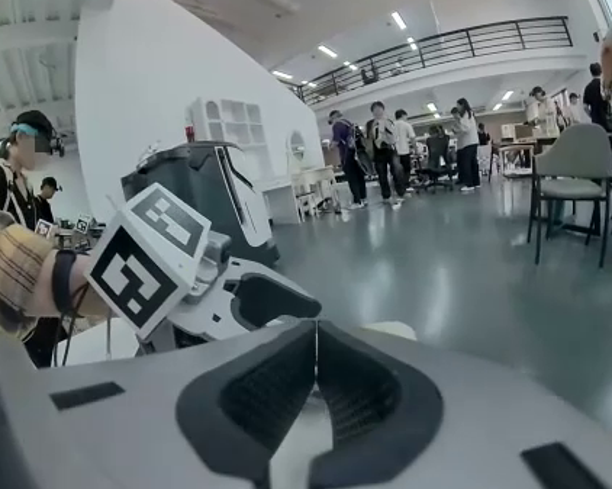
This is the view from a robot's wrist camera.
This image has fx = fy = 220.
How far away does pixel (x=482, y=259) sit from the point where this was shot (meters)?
1.074 meters.
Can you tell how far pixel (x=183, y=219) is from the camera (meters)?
0.163 meters.
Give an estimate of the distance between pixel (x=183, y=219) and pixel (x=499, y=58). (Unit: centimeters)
485.1 centimeters.
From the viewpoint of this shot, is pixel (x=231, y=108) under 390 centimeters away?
Yes.
